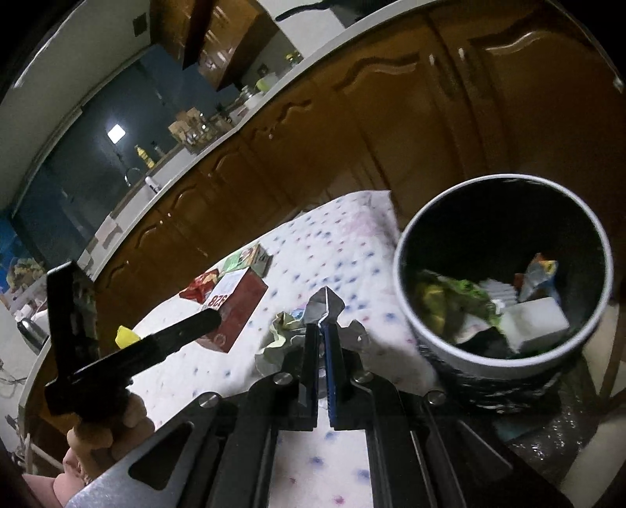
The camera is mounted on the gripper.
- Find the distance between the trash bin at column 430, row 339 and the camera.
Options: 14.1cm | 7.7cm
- 14.1cm
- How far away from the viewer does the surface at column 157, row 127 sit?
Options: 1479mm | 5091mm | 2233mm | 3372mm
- 1479mm
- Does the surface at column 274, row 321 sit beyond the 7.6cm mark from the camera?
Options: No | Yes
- Yes
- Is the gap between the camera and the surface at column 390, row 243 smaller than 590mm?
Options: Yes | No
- Yes
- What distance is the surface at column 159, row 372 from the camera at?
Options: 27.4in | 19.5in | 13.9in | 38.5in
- 13.9in
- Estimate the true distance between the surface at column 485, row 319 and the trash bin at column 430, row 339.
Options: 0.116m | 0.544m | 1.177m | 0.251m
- 0.116m
